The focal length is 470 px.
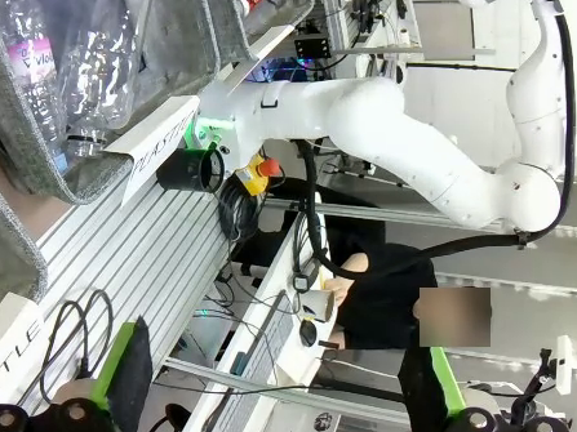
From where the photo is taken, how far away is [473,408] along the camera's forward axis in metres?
0.099

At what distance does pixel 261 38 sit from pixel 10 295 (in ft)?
1.920

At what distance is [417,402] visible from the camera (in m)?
0.120

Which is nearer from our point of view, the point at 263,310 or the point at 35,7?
the point at 35,7

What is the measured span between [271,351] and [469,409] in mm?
1211

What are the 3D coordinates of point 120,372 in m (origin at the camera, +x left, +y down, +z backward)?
(0.043, 0.041, -0.112)

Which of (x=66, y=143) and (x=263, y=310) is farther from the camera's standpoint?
(x=263, y=310)

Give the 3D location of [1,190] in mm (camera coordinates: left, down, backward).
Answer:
(305, -30, -436)

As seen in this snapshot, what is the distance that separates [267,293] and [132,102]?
836 millimetres

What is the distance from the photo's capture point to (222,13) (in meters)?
0.600

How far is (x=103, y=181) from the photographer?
1.514 feet

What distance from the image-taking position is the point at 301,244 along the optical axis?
1.473 m

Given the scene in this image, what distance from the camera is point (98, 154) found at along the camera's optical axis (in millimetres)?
506

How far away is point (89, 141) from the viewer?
0.503 m

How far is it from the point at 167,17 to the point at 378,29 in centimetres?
236.7

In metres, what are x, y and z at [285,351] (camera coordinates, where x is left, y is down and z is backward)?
(0.002, 0.389, -1.310)

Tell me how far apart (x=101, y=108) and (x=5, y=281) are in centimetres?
24.6

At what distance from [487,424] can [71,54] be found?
0.532 metres

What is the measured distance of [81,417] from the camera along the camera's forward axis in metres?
0.089

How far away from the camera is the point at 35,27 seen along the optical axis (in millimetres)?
426
